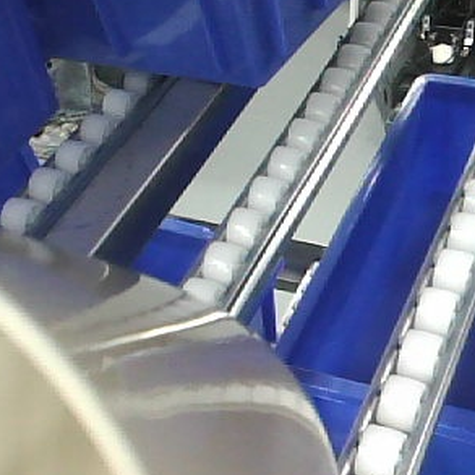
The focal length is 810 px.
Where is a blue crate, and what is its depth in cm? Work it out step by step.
Location: (231, 31)
Edge pixels: (39, 32), (312, 32)
Size in pixels = 312 − 39 = 273 px
True size ≈ 21.0 cm
Distance = focal length × true size / size in pixels = 810 × 21.0 / 273 = 62.3 cm
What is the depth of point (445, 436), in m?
0.711
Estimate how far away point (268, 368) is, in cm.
12.0
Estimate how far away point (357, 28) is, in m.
0.718
